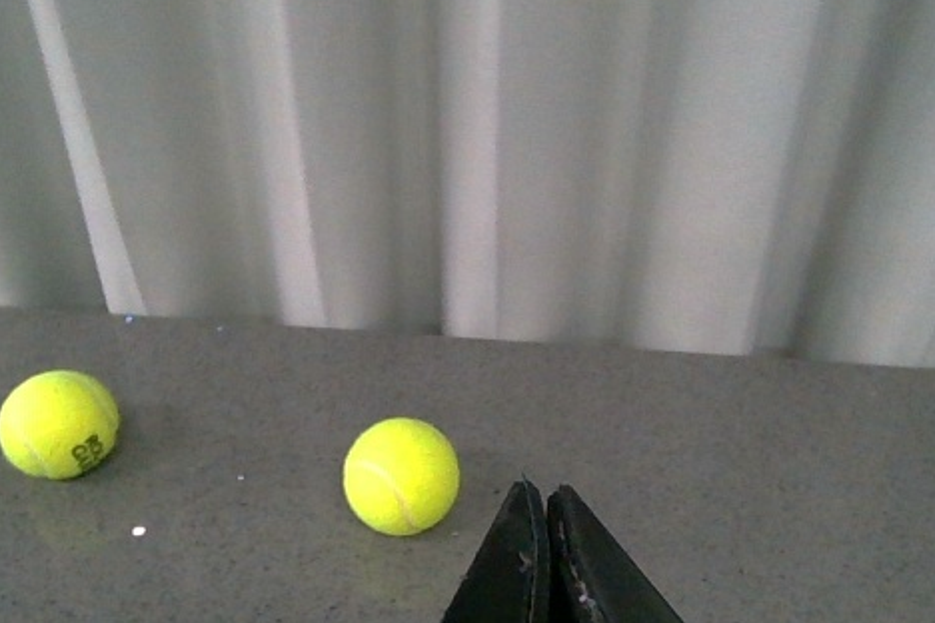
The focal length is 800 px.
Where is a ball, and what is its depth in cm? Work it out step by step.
Location: (400, 468)
Endpoints: (401, 418), (401, 534)
Span in pixels = 534 - 418 = 116 px
Actual span ≈ 6.7 cm
Depth = focal length · actual span / span in pixels = 800 · 6.7 / 116 = 46.2 cm
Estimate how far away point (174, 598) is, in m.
0.44
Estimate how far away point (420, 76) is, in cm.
59.0
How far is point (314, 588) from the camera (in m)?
0.45
